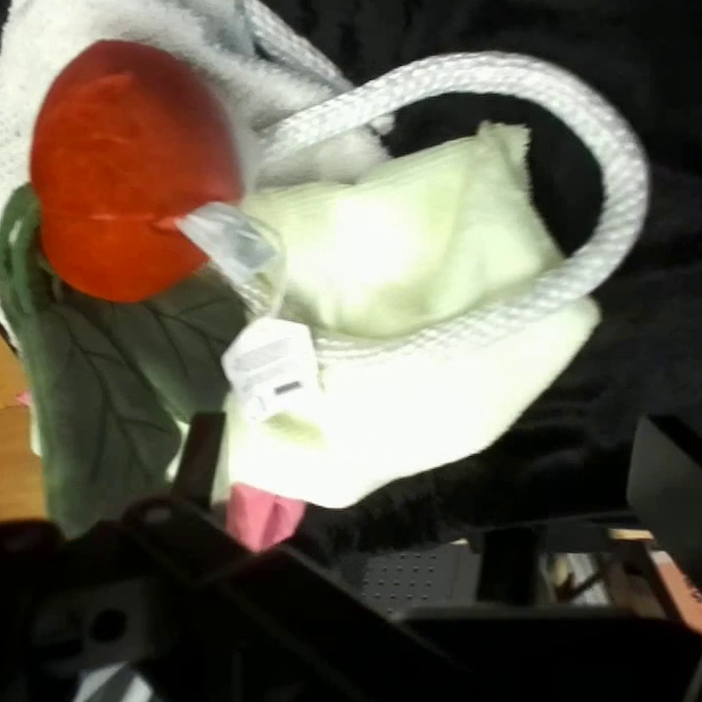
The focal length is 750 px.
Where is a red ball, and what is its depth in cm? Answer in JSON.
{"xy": [128, 168], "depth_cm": 21.3}
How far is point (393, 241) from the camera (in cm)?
28.3
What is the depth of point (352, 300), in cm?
29.3
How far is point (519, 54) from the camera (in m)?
0.265
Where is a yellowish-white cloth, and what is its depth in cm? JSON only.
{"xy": [390, 230], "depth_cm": 28.2}
